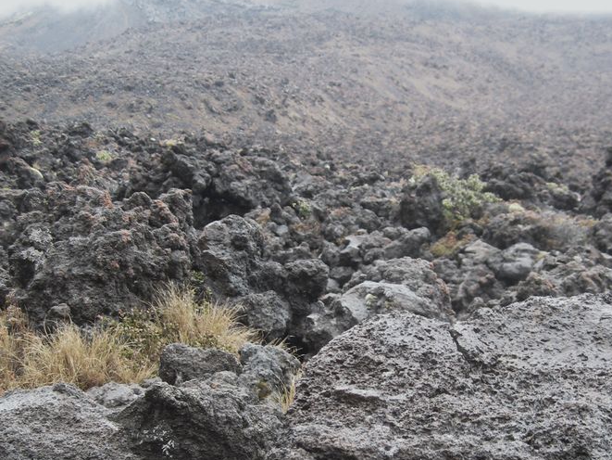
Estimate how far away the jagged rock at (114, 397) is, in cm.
406.2
